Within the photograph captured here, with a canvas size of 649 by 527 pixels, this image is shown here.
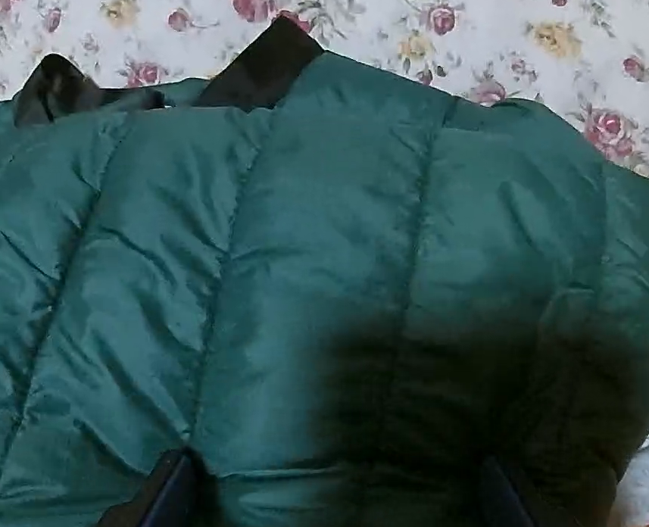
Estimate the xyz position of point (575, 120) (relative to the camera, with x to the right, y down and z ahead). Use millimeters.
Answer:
(127, -78, 209)

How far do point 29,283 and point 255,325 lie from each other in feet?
0.229

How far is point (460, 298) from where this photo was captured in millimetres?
108

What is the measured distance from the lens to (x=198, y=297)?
11.5 cm

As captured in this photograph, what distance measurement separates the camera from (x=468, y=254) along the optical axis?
0.112 metres

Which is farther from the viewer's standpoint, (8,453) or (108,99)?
(108,99)

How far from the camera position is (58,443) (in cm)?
10.1

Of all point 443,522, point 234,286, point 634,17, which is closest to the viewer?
point 443,522

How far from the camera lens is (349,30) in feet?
0.747

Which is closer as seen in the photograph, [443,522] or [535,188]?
[443,522]

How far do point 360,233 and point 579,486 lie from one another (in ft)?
0.278

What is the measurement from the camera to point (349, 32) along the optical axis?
228 mm

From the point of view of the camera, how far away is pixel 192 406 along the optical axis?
0.347ft

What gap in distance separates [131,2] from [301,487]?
11.54 inches

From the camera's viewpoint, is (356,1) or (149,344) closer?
(149,344)

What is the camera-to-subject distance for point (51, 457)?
0.325 feet

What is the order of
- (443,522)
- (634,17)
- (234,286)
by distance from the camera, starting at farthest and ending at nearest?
(634,17), (234,286), (443,522)

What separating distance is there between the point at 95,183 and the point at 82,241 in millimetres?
22

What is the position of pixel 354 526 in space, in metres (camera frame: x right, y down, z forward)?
(0.007, 0.057, 0.091)

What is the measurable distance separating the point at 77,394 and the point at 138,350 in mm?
22

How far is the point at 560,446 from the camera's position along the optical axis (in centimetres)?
9.6

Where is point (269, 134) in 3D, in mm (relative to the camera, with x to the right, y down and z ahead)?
(-17, -40, 141)

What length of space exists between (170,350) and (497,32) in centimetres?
22.0
